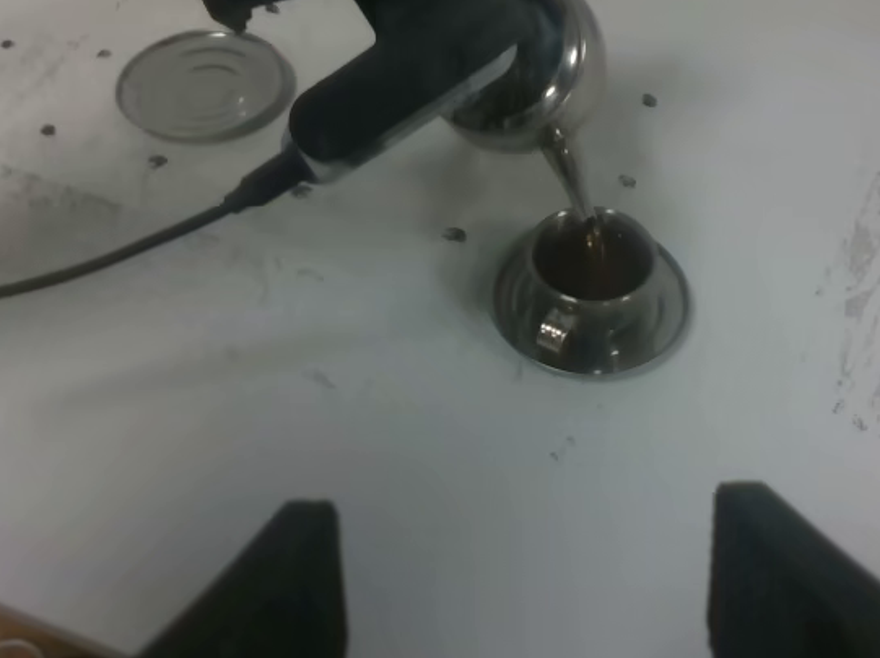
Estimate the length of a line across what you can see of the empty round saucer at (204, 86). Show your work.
Physical size ≈ 10.2 cm
Opposite edges: (116, 86), (295, 86)
Size in the image = 295 − 116 = 179 px
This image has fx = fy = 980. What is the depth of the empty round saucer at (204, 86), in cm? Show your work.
Distance = focal length × physical size ÷ size in the image = 980 × 10.2 ÷ 179 = 55.8 cm
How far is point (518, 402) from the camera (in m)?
0.431
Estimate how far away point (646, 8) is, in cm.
62.7
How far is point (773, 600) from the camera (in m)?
0.095
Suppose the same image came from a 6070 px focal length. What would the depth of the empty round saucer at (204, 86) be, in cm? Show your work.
Distance = focal length × physical size ÷ size in the image = 6070 × 10.2 ÷ 179 = 345.9 cm
